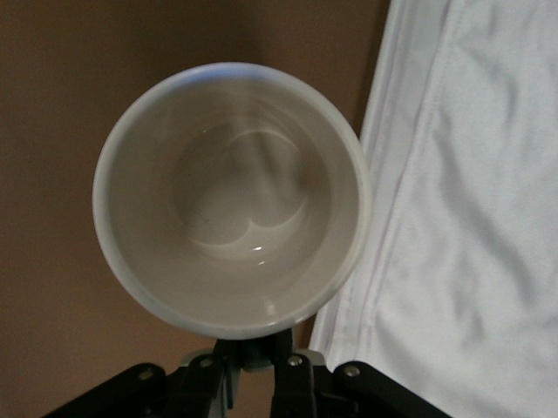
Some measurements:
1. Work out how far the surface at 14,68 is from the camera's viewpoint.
The camera is 26.4 centimeters from the surface at 14,68.
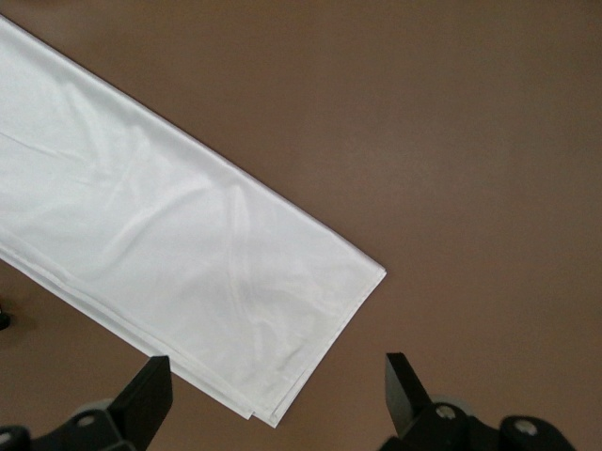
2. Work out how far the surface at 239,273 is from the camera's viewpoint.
The camera is 61.3 centimeters from the surface at 239,273.
